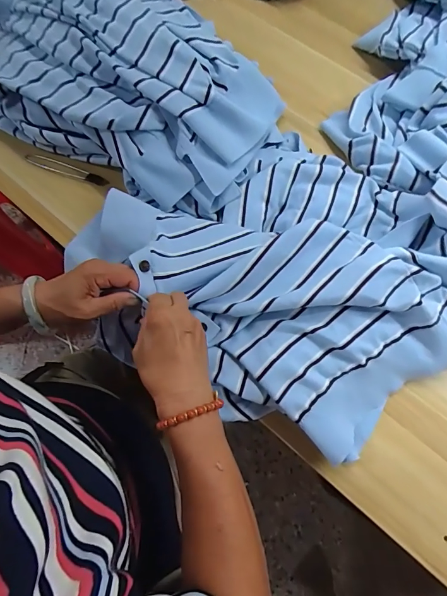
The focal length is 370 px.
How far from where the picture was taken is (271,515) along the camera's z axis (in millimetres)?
1030

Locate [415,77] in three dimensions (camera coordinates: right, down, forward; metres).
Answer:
(0.292, -0.335, 0.556)

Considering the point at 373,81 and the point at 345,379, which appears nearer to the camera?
the point at 345,379

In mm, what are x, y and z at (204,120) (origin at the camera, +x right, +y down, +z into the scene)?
(-26, -240, 494)

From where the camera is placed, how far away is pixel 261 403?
0.43m

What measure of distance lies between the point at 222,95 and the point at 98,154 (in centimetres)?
19.6

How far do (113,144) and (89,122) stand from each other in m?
0.04

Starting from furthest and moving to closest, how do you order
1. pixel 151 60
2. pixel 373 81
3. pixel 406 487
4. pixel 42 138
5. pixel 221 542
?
1. pixel 373 81
2. pixel 42 138
3. pixel 151 60
4. pixel 406 487
5. pixel 221 542

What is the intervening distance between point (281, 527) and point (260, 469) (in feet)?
0.53

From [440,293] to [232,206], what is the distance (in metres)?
0.29

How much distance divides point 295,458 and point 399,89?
934mm

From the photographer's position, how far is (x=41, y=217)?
53.4 centimetres

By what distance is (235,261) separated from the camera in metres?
0.44

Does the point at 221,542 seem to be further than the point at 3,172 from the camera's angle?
No

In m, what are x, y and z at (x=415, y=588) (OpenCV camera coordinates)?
(0.513, 0.776, 0.976)

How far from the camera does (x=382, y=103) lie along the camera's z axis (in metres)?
0.57

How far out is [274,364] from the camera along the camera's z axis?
1.381ft

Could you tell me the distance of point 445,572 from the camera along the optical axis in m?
0.40

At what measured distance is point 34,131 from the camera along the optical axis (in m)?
0.53

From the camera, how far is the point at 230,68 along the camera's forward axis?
0.51 m

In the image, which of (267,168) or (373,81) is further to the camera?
(373,81)

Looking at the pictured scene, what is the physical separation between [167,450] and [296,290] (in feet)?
0.95

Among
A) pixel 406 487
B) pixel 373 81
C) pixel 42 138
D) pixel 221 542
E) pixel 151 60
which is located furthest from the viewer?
pixel 373 81
